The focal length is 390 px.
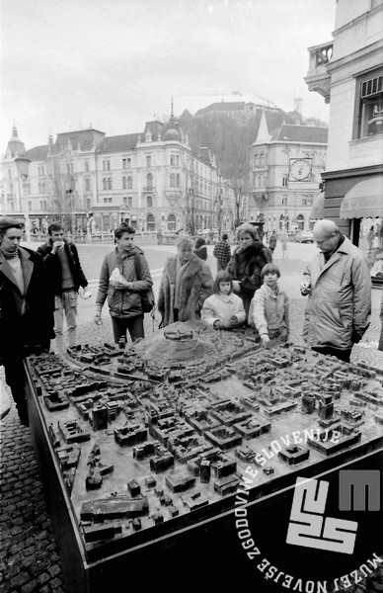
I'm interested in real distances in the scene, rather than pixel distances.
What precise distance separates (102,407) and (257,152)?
197 ft

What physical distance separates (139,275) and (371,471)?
299 centimetres

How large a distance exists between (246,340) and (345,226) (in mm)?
9440

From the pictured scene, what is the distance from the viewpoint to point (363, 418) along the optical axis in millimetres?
2039

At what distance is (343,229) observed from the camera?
38.0ft

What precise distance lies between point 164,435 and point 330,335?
202cm

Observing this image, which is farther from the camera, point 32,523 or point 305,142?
point 305,142

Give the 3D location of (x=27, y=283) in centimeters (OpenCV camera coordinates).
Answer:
(-143, -12, 341)

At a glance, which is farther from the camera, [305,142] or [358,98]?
[305,142]

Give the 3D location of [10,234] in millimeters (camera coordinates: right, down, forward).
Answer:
(-1488, -507, 3229)

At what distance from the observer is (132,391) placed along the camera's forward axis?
2.35 metres

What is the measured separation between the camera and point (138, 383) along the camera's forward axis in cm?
242

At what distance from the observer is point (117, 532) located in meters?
1.25

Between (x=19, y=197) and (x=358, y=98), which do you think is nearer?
(x=358, y=98)

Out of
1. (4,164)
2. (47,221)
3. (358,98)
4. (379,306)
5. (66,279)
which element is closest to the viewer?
(66,279)

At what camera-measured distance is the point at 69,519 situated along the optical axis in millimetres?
1419

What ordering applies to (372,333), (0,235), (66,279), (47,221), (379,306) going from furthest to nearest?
(47,221) > (379,306) > (372,333) > (66,279) > (0,235)

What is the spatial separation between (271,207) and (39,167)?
34195 millimetres

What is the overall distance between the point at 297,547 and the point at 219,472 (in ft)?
1.77

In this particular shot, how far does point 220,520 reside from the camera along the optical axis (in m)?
1.41

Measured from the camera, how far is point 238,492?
4.77 ft

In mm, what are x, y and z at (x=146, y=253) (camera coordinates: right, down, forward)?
(-2433, -2326, 21297)

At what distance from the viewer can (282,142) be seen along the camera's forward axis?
55250mm
